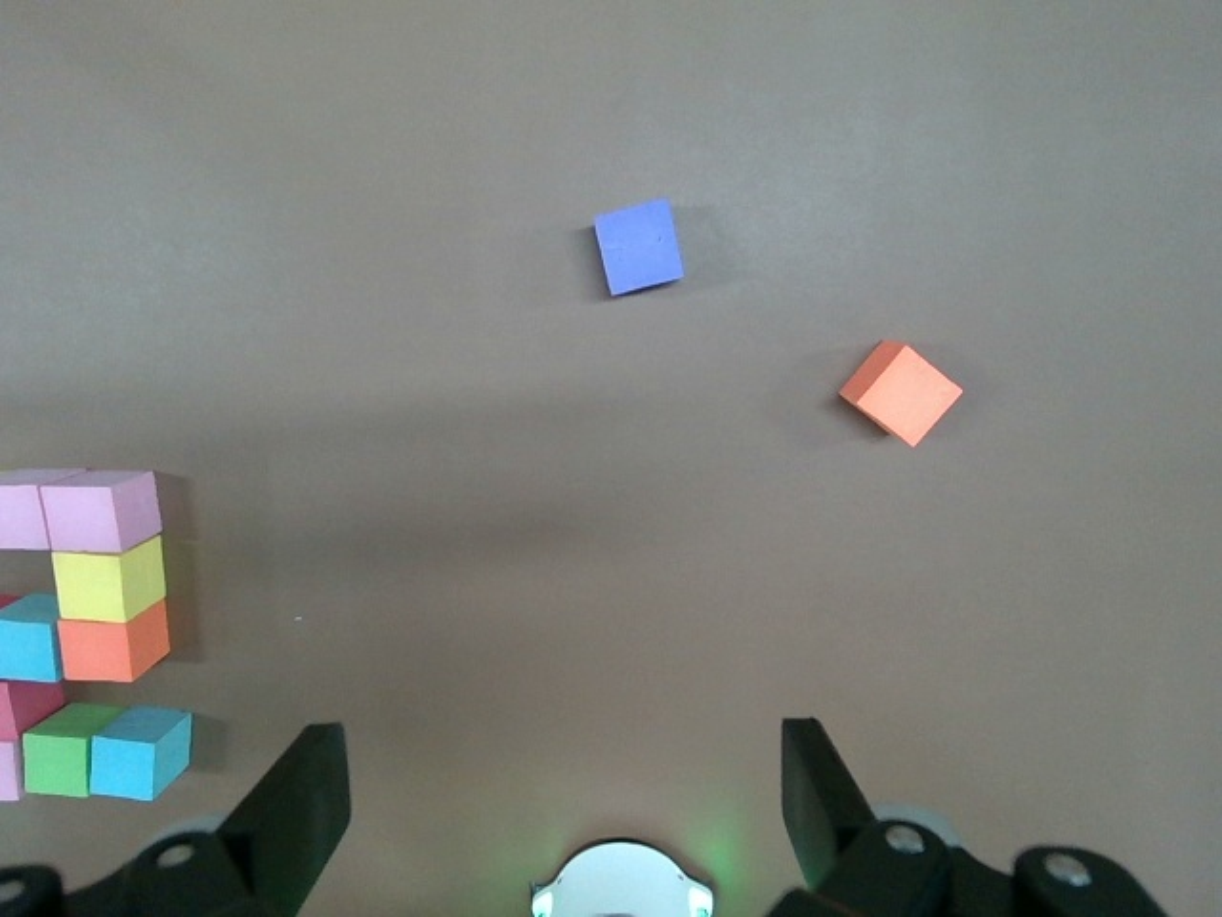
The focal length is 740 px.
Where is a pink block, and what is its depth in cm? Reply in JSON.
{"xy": [100, 511], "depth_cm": 62.6}
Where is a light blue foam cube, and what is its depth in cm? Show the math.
Location: (142, 753)
Opposite edges: (138, 799), (143, 708)
Apparent size = sqrt((143 - 138)**2 + (799 - 708)**2) = 91 px
Actual size ~ 8.4 cm
Depth = focal length * actual size / apparent size = 740 * 8.4 / 91 = 68.3 cm
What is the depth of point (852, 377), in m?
0.640
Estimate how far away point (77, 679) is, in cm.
73.4
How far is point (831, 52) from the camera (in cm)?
58.4
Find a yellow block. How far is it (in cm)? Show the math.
Location: (100, 587)
Opposite edges: (107, 554), (117, 622)
Apparent size = sqrt((117 - 107)**2 + (622 - 554)**2) = 69 px
Actual size ~ 6.3 cm
Depth = focal length * actual size / apparent size = 740 * 6.3 / 69 = 67.6 cm
